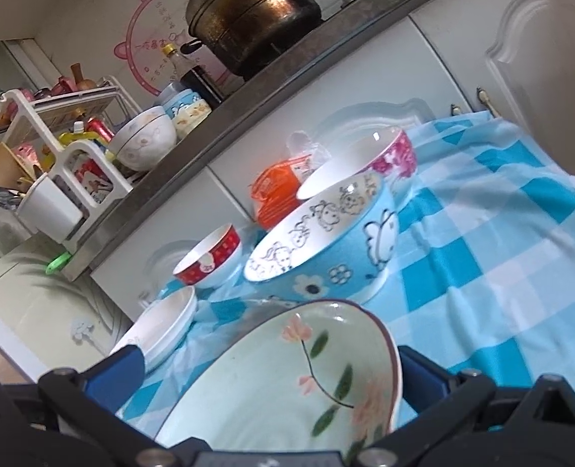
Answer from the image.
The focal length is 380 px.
> Could you estimate how much farther the surface at column 355, row 271 is from the camera than the surface at column 478, row 311?
[A] 7.3 cm
[B] 5.2 cm
[C] 2.6 cm
[D] 3.7 cm
[D] 3.7 cm
> Could you estimate how much farther the surface at column 57, row 64 is from the camera than the surface at column 467, row 98?
[A] 52.6 cm
[B] 34.3 cm
[A] 52.6 cm
> Could you estimate how much farther the surface at column 344, row 244 is from the camera than the surface at column 505, row 346?
[A] 5.8 cm
[B] 11.1 cm
[A] 5.8 cm
> Is the surface at column 558, row 158 nearer than 65 cm to the camera or not?
[A] Yes
[B] No
[A] Yes
> how far between the surface at column 558, row 158 and the surface at column 355, row 271
[A] 49.3 cm
[B] 72.9 cm
[A] 49.3 cm
